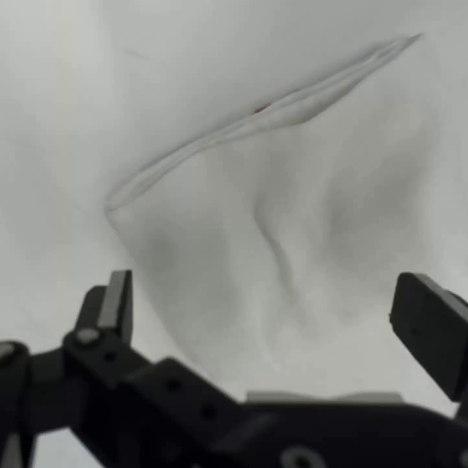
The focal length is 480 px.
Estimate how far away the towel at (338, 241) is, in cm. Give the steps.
Real span ≈ 20.1 cm
Opposite edges: (168, 331), (461, 177)
Span in the image = sqrt((461 - 168)^2 + (331 - 177)^2) = 331 px
Depth = focal length * real span / span in the image = 480 * 20.1 / 331 = 29.1 cm
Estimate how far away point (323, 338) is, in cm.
31.7
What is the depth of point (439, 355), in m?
0.136
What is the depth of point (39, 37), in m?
0.262
